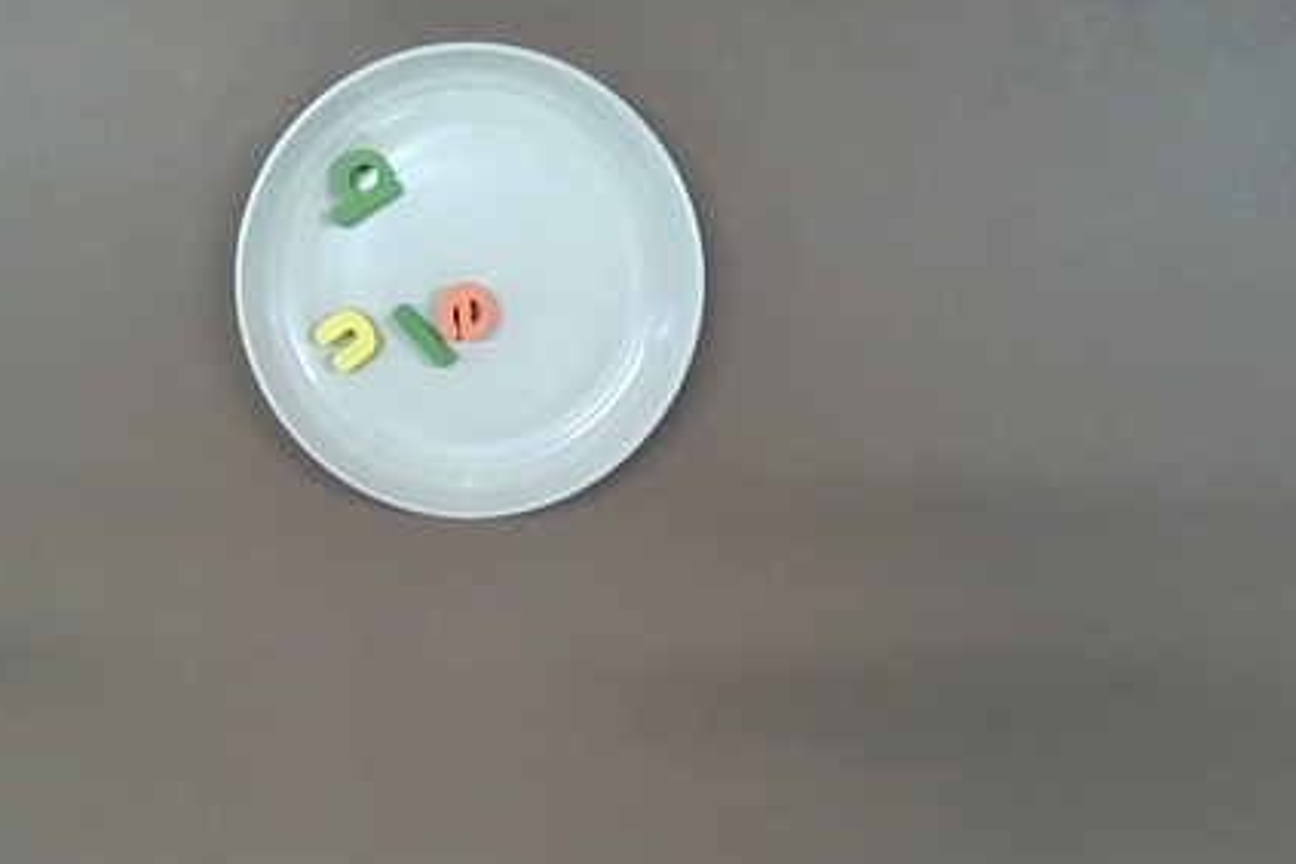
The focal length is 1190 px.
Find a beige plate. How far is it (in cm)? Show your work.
Position in the image: (562, 182)
Edges: (468, 44), (468, 519)
Size in pixels = 519 - 44 = 475 px
Real size ≈ 19.9 cm
Distance from the camera = focal length × real size / size in pixels = 1190 × 19.9 / 475 = 49.9 cm
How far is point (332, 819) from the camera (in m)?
0.59
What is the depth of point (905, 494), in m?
0.54
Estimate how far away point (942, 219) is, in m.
0.51
